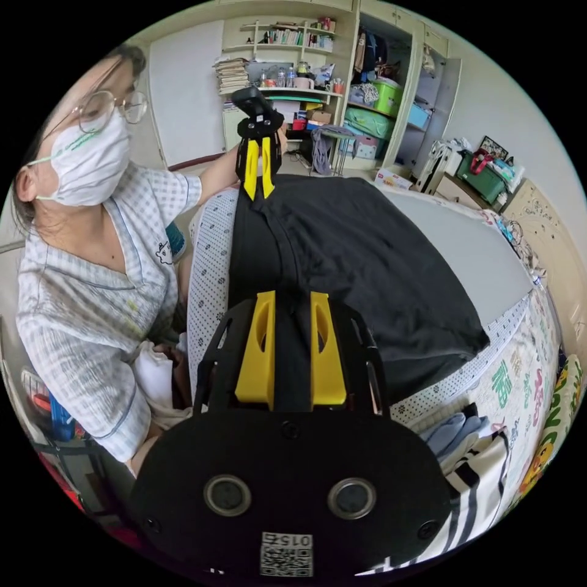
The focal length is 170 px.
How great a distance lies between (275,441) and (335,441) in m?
0.02

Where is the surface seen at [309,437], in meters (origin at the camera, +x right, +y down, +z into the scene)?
(0.004, 0.043, 0.044)

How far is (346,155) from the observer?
174.3cm

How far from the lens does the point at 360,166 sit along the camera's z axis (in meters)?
1.92

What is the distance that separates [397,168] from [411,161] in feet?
1.19

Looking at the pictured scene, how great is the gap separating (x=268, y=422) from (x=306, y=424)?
0.042 ft

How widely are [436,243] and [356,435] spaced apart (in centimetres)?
57.2

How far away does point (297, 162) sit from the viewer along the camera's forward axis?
1856mm

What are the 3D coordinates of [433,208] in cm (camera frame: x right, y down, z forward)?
(58.7, -37.7, 53.4)

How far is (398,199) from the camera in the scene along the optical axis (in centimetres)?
52.4

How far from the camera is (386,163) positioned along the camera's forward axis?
5.622 feet

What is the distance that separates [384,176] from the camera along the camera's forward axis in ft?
5.36

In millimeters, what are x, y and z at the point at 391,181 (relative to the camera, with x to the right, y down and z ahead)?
(1166, -1392, 1612)

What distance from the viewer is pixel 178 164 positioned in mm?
1759

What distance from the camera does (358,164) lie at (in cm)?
189.4

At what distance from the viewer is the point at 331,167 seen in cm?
177.1
